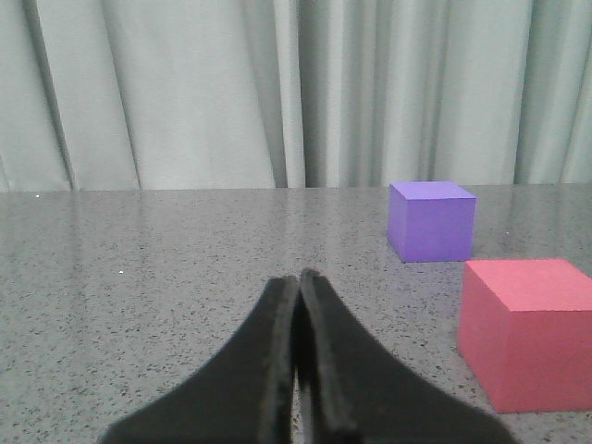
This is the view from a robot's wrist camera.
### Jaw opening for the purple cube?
Approximately 79 mm.

